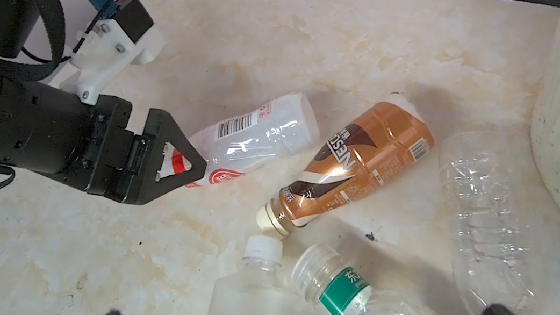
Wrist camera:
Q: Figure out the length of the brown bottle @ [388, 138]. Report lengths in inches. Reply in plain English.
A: Around 6.3 inches long.
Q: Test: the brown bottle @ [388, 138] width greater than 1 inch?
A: Yes
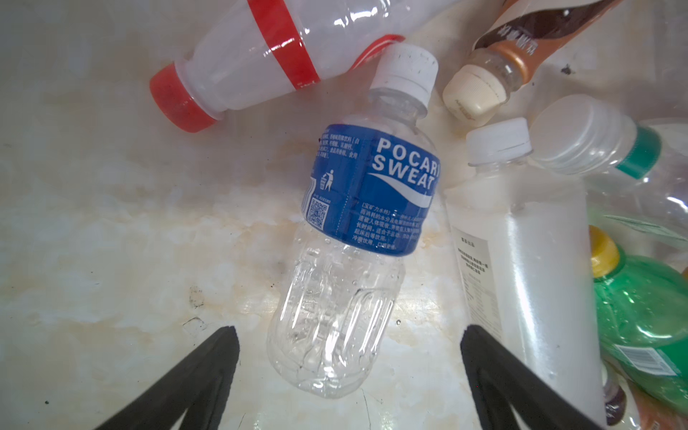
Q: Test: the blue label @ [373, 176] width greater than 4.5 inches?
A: No
